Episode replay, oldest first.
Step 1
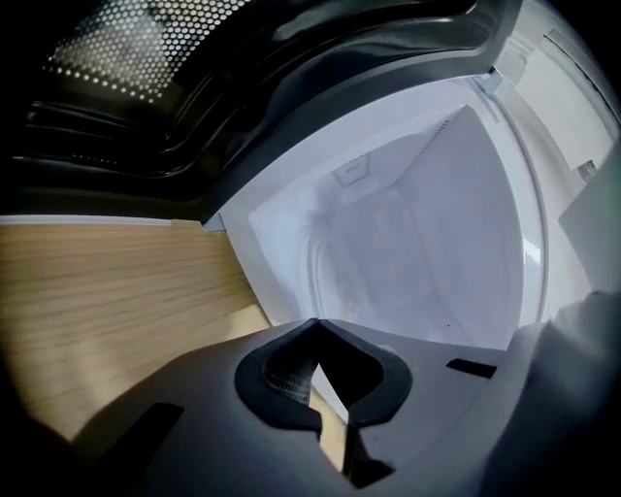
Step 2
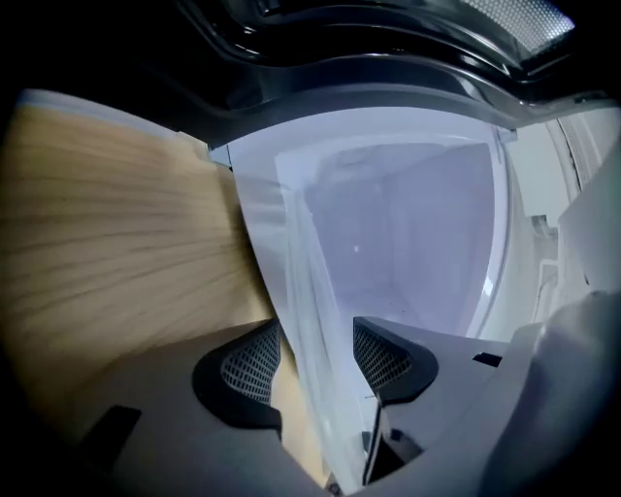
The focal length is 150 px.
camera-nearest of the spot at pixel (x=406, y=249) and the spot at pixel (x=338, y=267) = spot at pixel (x=406, y=249)
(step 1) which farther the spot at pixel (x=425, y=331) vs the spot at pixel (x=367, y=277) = spot at pixel (x=367, y=277)
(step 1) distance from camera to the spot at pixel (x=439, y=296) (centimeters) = 26
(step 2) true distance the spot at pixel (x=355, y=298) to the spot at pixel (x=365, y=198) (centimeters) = 26
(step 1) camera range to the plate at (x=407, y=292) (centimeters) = 31
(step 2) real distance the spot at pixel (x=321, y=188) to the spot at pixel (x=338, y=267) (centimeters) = 21
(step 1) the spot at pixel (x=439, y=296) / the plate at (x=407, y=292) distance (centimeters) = 7
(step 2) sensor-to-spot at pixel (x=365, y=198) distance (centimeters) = 33
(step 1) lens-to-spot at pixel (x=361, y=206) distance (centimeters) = 32
